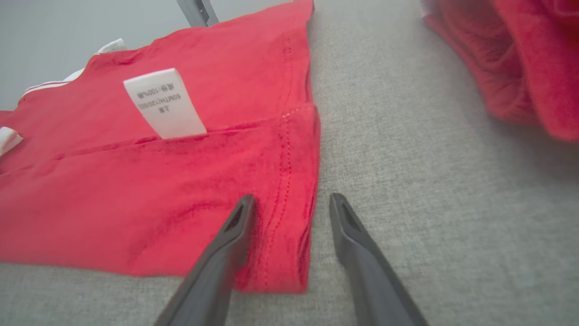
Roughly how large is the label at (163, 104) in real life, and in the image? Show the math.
Physical span ≈ 3.1 cm
Opposite edges: (149, 73), (178, 136)
Span in the image = √((178 - 149)² + (136 - 73)²) = 69 px
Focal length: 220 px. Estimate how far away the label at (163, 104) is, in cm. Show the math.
Distance = focal length · physical span / span in the image = 220 · 3.1 / 69 = 9.9 cm
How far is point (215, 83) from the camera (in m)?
0.162
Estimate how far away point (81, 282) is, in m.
0.109
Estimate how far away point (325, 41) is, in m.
0.161
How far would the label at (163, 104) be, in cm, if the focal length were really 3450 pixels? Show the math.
Distance = focal length · physical span / span in the image = 3450 · 3.1 / 69 = 155.0 cm
